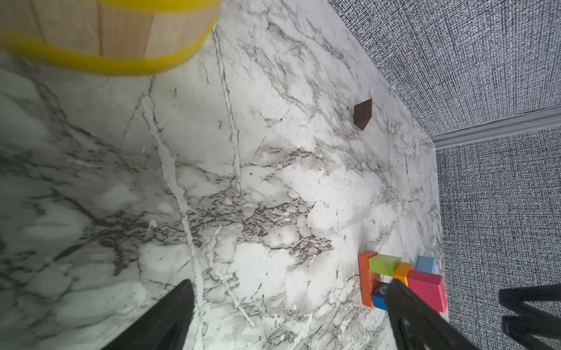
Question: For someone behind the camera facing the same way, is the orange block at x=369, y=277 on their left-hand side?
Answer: no

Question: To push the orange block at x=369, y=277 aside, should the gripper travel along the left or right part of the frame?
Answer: right

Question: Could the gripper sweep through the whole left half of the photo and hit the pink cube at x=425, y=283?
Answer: no

